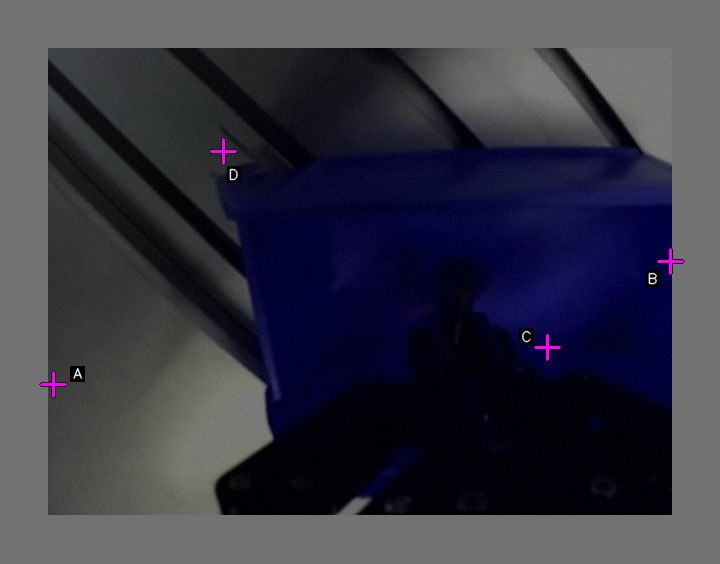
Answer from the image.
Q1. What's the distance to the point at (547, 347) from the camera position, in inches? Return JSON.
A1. {"value_in": 8.2}

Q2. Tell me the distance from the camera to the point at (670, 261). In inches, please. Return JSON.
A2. {"value_in": 6.2}

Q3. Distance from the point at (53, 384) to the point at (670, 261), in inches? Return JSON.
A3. {"value_in": 12.0}

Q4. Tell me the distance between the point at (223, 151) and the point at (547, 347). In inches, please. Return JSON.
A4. {"value_in": 6.3}

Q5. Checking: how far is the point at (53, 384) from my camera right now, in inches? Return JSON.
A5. {"value_in": 9.3}

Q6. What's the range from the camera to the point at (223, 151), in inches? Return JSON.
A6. {"value_in": 7.4}

